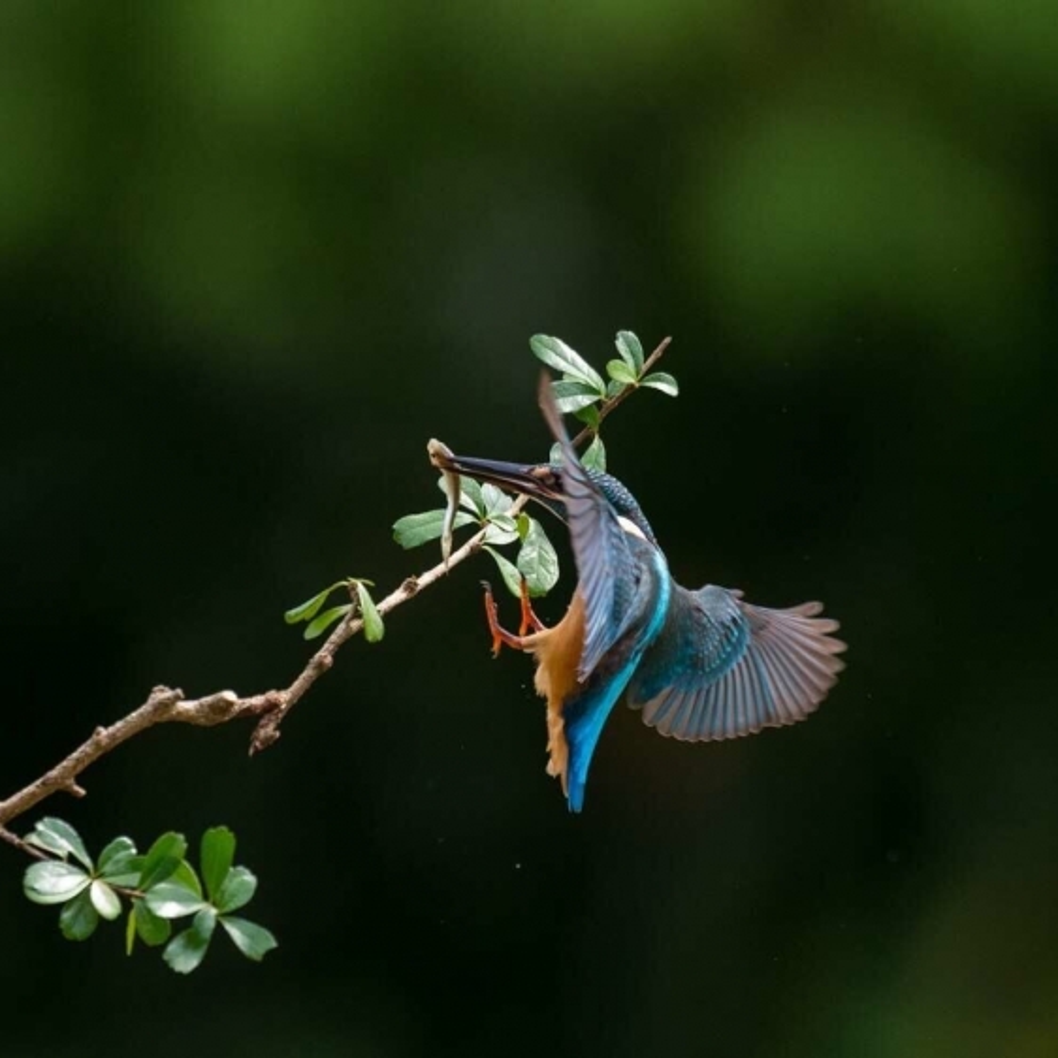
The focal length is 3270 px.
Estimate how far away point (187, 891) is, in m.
0.877
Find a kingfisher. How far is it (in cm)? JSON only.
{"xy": [646, 625], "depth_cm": 104.9}
